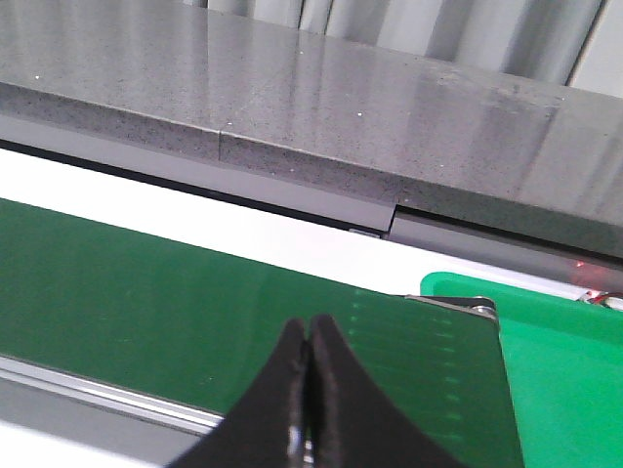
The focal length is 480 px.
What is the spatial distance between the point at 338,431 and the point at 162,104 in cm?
59.5

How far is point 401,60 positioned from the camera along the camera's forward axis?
1008 millimetres

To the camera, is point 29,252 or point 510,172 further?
point 510,172

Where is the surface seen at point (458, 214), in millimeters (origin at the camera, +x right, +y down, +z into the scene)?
(172, -23, 564)

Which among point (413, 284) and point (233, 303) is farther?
point (413, 284)

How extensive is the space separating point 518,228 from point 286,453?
552 millimetres

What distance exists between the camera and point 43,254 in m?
0.381

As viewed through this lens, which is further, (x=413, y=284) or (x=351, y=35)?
(x=351, y=35)

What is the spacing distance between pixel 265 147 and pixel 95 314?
0.287 meters

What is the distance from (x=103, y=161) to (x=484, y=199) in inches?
18.31

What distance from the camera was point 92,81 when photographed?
61.6cm

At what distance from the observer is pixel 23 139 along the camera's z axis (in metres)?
0.618

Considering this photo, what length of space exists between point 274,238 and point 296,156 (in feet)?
0.327

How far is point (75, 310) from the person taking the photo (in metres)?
0.340

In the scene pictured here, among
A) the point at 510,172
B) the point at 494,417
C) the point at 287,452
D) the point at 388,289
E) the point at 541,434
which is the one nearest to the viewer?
the point at 287,452

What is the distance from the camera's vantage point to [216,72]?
28.84 inches

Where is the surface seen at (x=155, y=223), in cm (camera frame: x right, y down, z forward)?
(-18.0, -1.2, 55.5)

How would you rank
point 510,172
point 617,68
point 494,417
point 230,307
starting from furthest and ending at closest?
point 617,68 → point 510,172 → point 230,307 → point 494,417

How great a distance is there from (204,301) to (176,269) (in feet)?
0.141

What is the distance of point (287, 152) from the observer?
0.559 metres

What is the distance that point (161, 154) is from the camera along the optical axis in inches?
23.06

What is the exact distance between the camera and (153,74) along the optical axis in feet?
2.224

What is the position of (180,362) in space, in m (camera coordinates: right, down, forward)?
(-0.086, 0.085, 0.319)
